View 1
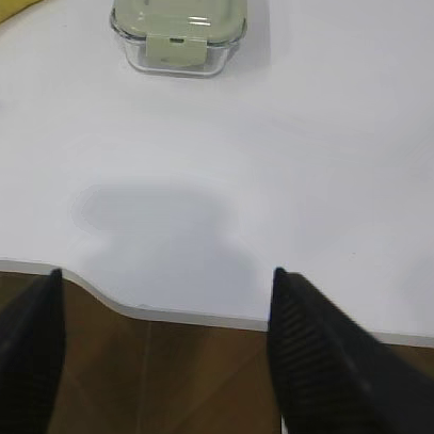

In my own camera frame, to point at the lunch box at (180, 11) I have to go up.
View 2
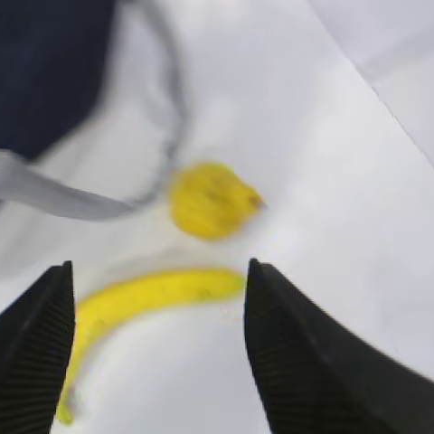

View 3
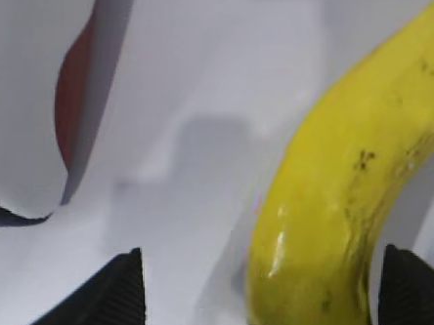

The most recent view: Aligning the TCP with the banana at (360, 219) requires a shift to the right.
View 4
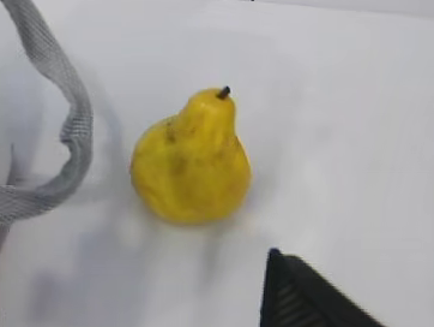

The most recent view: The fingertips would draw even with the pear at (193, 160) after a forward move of 21 cm.
